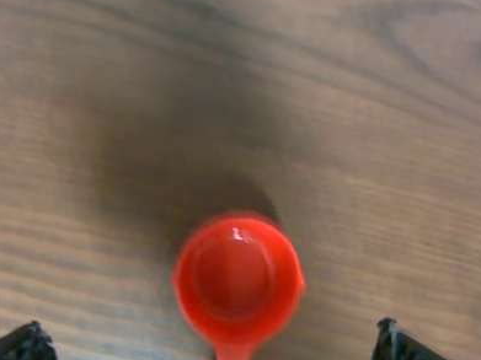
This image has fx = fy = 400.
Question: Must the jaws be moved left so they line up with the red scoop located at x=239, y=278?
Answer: nope

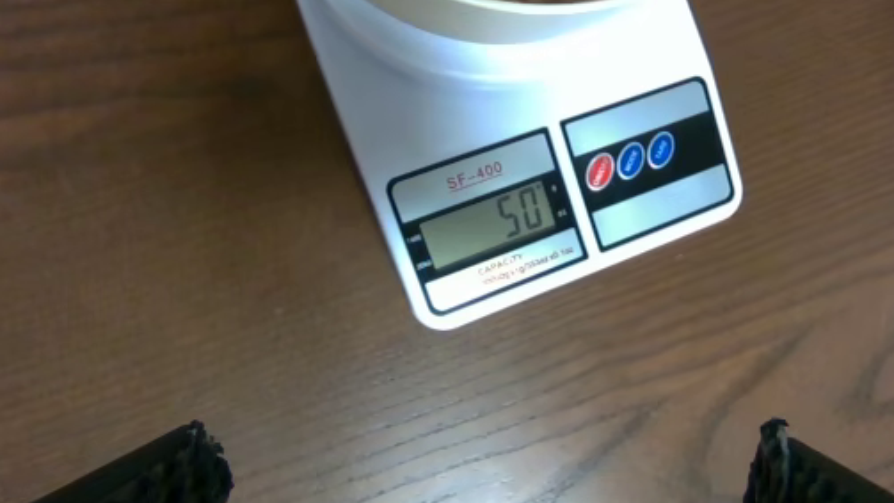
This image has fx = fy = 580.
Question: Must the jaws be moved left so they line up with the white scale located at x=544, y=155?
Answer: nope

